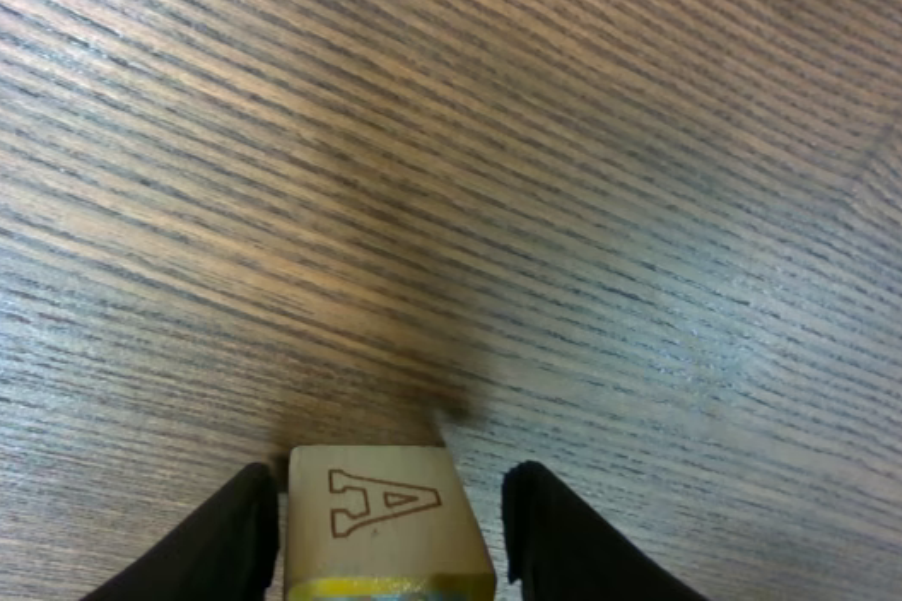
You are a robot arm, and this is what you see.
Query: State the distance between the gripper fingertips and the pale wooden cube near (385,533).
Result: Roughly 14 mm
